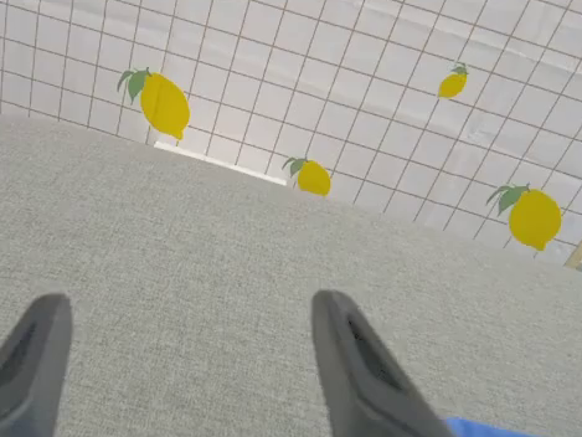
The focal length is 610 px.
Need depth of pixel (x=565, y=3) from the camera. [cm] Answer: 88.1 centimetres.
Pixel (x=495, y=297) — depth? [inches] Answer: 15.9 inches.
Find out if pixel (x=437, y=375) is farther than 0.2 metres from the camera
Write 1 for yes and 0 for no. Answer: 1
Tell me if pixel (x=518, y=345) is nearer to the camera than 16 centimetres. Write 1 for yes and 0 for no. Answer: 0
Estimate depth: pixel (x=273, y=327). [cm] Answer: 31.2 centimetres.
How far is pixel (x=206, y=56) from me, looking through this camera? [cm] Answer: 91.8 centimetres.
